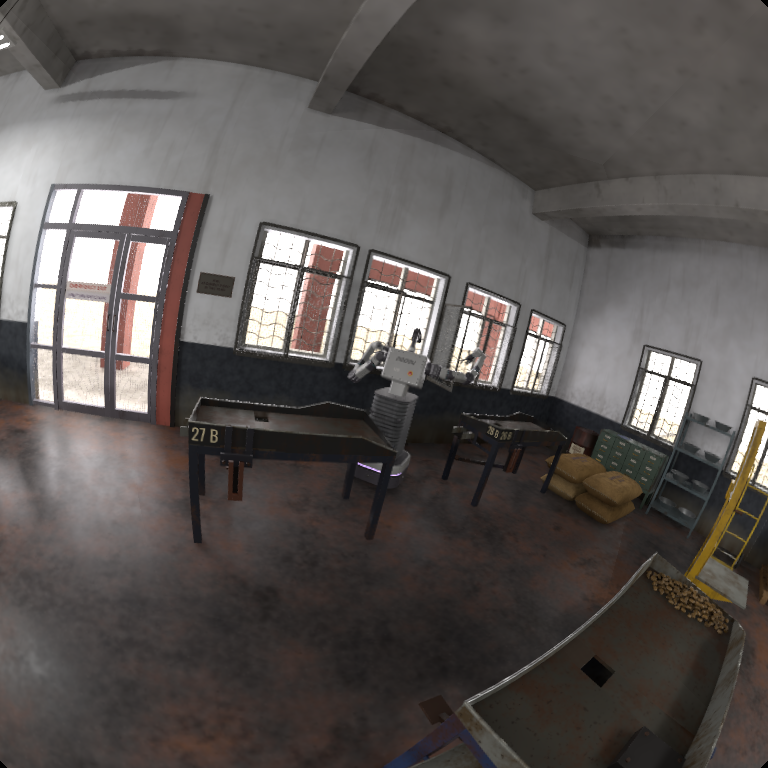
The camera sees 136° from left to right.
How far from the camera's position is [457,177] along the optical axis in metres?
3.31

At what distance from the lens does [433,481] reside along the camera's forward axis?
3.14 m

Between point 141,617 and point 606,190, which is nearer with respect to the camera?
point 141,617

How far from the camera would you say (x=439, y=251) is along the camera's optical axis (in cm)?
350.2

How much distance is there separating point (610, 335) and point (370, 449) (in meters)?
4.53

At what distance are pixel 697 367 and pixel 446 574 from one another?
13.802 feet

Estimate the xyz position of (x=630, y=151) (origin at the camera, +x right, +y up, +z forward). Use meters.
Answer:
(2.545, 2.400, 2.032)

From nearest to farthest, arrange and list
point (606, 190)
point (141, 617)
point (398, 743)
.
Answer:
1. point (398, 743)
2. point (141, 617)
3. point (606, 190)

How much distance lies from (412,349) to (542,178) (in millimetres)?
3162

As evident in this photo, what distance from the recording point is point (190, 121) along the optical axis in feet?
6.58

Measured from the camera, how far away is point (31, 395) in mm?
1948

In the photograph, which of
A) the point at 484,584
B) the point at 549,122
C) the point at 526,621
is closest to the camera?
the point at 526,621

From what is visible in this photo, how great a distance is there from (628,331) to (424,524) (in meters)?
4.23

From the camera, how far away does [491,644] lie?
1264 mm

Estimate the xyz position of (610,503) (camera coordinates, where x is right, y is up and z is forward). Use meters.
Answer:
(2.323, -1.226, 2.606)

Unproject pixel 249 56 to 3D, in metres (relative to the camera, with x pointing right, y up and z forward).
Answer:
(-1.340, 3.263, 1.834)

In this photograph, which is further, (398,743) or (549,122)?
(549,122)

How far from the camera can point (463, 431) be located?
3.09 m

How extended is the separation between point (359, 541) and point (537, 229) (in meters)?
4.59

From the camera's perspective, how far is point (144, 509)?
159.9 centimetres

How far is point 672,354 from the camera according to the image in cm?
326.3

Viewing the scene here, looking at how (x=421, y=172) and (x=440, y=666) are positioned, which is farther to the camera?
(x=421, y=172)

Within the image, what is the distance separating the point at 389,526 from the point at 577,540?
1779mm
